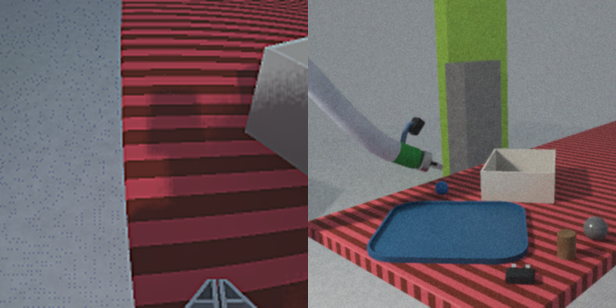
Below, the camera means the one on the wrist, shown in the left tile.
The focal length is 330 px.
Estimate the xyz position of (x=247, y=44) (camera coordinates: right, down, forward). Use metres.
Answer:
(0.115, -0.139, 0.381)

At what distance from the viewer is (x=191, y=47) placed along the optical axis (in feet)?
1.180

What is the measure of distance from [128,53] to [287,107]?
199 millimetres

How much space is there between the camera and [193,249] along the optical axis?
16.3cm

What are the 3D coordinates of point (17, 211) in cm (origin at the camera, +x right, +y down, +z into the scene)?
(-50.3, 20.5, 111.2)

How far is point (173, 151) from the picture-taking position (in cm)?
22.0

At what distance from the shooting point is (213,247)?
16.4 centimetres

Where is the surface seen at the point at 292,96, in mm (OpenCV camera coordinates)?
(87, -37, 192)

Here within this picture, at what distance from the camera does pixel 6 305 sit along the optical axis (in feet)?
2.760

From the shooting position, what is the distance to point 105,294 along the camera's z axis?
893 mm

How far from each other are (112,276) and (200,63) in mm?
787

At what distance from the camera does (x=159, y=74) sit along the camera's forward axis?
305 mm

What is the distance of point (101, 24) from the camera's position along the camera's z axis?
2591mm

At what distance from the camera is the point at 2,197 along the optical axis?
1.160 metres
